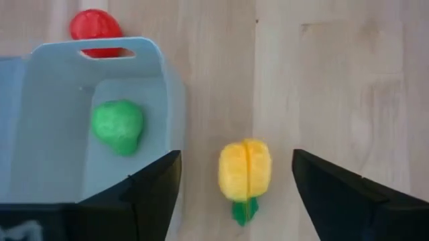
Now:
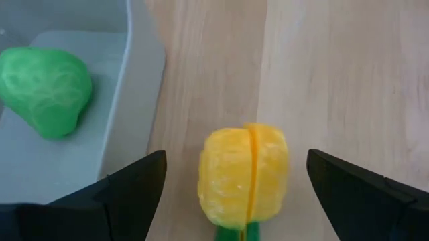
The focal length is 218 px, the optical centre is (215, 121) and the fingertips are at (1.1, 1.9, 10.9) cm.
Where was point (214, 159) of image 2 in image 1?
[225, 164]
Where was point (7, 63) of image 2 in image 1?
[98, 118]
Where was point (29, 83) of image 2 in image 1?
[113, 129]
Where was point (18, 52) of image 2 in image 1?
[102, 110]
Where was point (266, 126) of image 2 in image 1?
[255, 142]
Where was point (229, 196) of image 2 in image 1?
[236, 184]
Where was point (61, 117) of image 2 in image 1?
[129, 143]
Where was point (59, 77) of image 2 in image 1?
[128, 121]
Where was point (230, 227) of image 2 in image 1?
[239, 201]
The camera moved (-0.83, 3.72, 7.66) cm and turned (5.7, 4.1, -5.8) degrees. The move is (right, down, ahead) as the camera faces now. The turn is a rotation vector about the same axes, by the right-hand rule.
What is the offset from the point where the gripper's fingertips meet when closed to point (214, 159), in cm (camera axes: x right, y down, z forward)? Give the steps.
In image 1: (225, 164)
Lens distortion: small
With the camera's turn undone = (225, 164) rotated by (-5.7, -4.1, 5.8) degrees = (204, 187)
Disparity in y = 187 - 159 = 28 px
Pixels from centre = 187 - 121 = 66 px
Depth = (focal length × move down - pixels from centre × move ahead) / disparity = (218 × 3.72 - 66 × 7.66) / 28 = (810.96 - 505.56) / 28 = 305.4 / 28 = 10.9 cm
Right of the camera = (x - centre x) × depth / focal length = (214 - 215) × 10.9 / 218 = -0.1 cm
Down from the camera = (y - centre y) × depth / focal length = (159 - 121) × 10.9 / 218 = 1.9 cm
From the fingertips = (right, down, depth) - fingertips = (-0.1, 1.9, 10.9) - (1.1, 1.9, 10.9) = (-1.2, 0.0, 0.0) cm
If I closed now, would that point be between the fingertips? yes
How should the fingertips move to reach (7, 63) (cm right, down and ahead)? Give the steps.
In image 1: (98, 118)
Lens distortion: small
With the camera's turn undone = (98, 118) rotated by (-5.7, -4.1, 5.8) degrees = (77, 127)
Disparity in x = 77 - 7 = 70 px
Pixels from centre = 77 - 215 = -138 px
Depth = (focal length × move right - pixels from centre × move ahead) / disparity = (218 × (-0.83) - (-138) × 7.66) / 70 = (-180.94 - (-1057.08)) / 70 = 876.14 / 70 = 12.5 cm
Right of the camera ≈ -12.1 cm
Down from the camera ≈ -3.4 cm
From the fingertips = (right, down, depth) - fingertips = (-12.1, -3.4, 12.5) - (1.1, 1.9, 10.9) = (-13.2, -5.3, 1.6) cm
If I closed now, would that point be between the fingertips? no
